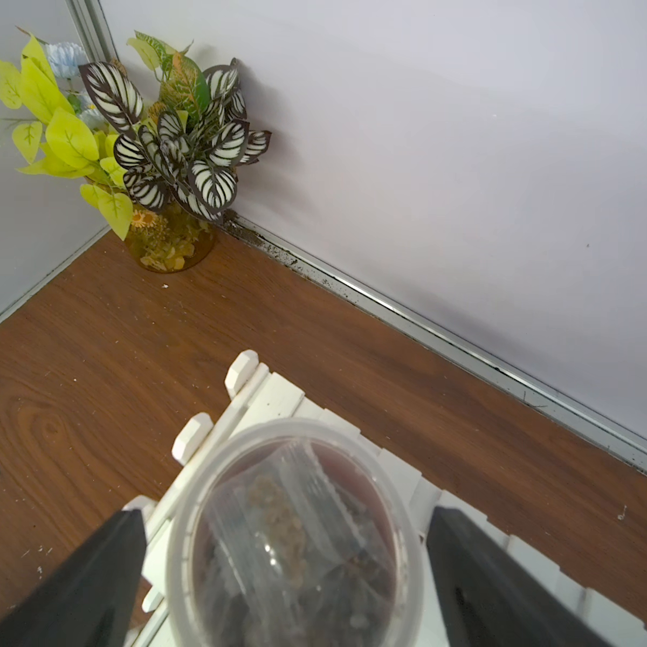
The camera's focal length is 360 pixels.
[request] the 3d offset from hand to the potted plant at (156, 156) in hand frame
Roughly is fine.
[reply] left by 12 cm; up by 7 cm; forward by 32 cm
